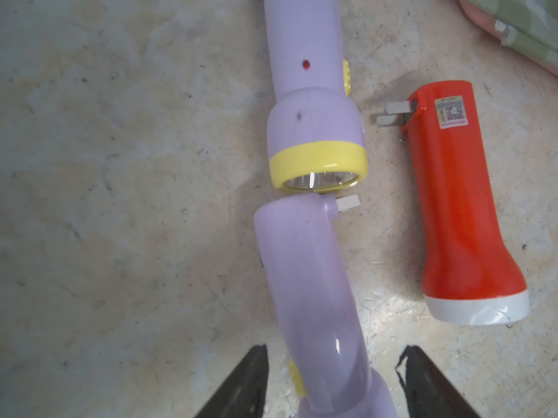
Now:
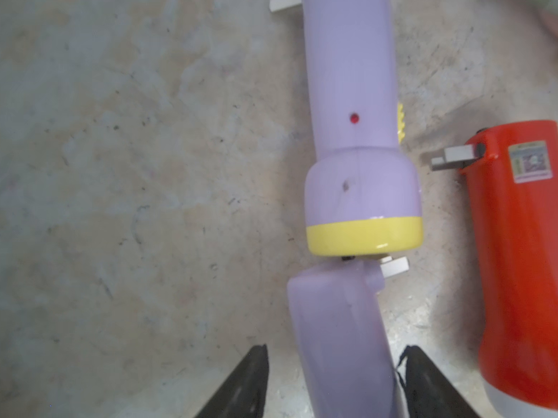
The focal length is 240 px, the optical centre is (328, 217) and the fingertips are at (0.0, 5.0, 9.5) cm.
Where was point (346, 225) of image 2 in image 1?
[300, 148]
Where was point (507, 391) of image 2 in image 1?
[442, 296]
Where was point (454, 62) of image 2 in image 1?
[395, 39]
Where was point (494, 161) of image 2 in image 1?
[424, 112]
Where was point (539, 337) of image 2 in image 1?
[462, 251]
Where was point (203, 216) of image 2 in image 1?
[173, 164]
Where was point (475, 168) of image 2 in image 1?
[412, 122]
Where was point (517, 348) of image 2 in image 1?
[448, 262]
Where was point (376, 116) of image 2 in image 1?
[324, 64]
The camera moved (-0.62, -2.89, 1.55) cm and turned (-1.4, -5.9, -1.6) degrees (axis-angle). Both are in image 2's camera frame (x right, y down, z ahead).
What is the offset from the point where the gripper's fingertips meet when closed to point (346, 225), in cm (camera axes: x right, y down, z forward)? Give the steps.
In image 1: (300, 148)
Lens distortion: small
Without the rotation = (300, 148) rotated by (1.4, 5.9, 1.6) degrees = (327, 142)
Parallax in y = 142 - 225 = -83 px
Pixels from centre = 142 - 217 = -75 px
Depth = (focal length × move down - pixels from centre × move ahead) / parallax = (240 × (-2.89) - (-75) × 1.55) / (-83) = (-693.6 - (-116.25)) / (-83) = -577.35 / (-83) = 7.0 cm
Right of the camera = (x - centre x) × depth / focal length = (346 - 328) × 7.0 / 240 = 0.5 cm
Down from the camera = (y - centre y) × depth / focal length = (225 - 217) × 7.0 / 240 = 0.2 cm
Offset = (right, down, depth) - fingertips = (0.5, 0.2, 7.0) - (0.0, 5.0, 9.5) = (0.5, -4.8, -2.5) cm
If I closed now, would that point be between the fingertips? no
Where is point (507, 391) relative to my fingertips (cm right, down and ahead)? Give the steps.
In image 1: (442, 296)
Lens distortion: small
Without the rotation = (442, 296) rotated by (1.4, 5.9, 1.6) degrees = (471, 297)
Parallax in y = 297 - 391 = -94 px
Pixels from centre = 297 - 217 = 80 px
Depth = (focal length × move down - pixels from centre × move ahead) / parallax = (240 × (-2.89) - 80 × 1.55) / (-94) = (-693.6 - 124) / (-94) = -817.6 / (-94) = 8.7 cm
Right of the camera ≈ 6.5 cm
Down from the camera ≈ 5.9 cm
Offset = (right, down, depth) - fingertips = (6.5, 5.9, 8.7) - (0.0, 5.0, 9.5) = (6.5, 0.9, -0.8) cm
If I closed now, would that point be between the fingertips? no
